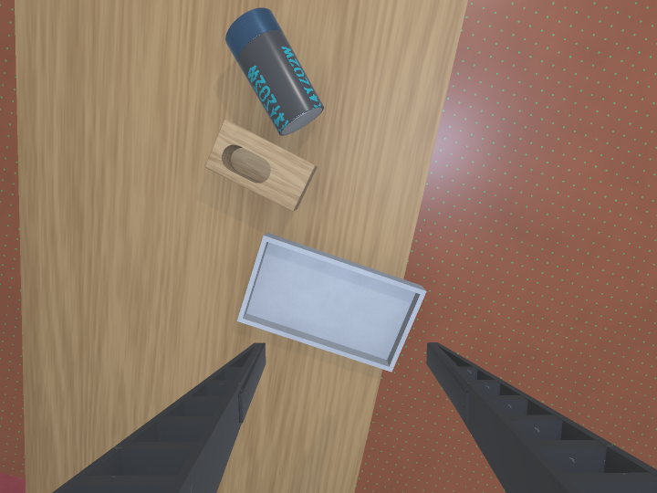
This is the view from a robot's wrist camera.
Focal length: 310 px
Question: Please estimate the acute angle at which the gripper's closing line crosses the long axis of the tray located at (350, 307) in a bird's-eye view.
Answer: 19 degrees

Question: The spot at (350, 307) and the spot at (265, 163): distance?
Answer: 12 cm

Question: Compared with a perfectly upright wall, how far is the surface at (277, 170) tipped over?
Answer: 90 degrees

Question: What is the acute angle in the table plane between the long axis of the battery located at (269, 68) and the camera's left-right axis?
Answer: 60 degrees

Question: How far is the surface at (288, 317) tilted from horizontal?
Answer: 0 degrees

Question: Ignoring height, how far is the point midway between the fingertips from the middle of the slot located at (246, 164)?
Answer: 11 cm

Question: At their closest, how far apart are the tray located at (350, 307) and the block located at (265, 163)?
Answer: 2 cm

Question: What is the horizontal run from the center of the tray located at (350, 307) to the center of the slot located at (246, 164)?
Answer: 11 cm

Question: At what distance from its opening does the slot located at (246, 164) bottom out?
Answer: 2 cm

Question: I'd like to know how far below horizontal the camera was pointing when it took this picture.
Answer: 79 degrees

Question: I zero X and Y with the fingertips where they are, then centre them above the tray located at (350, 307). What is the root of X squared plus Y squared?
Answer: 1 cm

